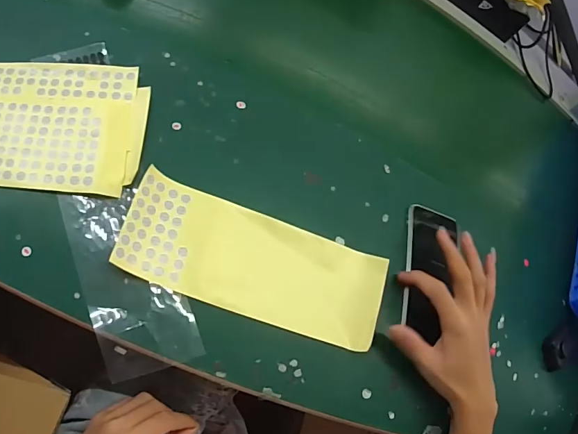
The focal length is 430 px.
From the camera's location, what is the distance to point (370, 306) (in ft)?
1.320

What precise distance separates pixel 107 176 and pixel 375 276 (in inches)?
10.54

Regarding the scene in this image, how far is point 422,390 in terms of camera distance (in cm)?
41.1

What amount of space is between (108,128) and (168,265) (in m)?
0.140

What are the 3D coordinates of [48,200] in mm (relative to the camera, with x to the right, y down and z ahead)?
(-205, -15, 325)

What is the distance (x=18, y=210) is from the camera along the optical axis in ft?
1.017

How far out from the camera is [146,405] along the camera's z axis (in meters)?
0.352

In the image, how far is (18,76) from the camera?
34.3 centimetres

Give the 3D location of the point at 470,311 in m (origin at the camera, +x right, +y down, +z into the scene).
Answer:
(0.191, 0.093, 0.403)

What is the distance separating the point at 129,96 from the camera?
0.381 metres

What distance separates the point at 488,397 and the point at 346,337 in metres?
0.177

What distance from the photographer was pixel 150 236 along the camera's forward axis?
34.6cm

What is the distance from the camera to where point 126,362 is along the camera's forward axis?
309mm

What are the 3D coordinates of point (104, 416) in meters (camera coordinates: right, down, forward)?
(-0.163, 0.186, 0.335)

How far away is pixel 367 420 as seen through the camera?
1.231 ft
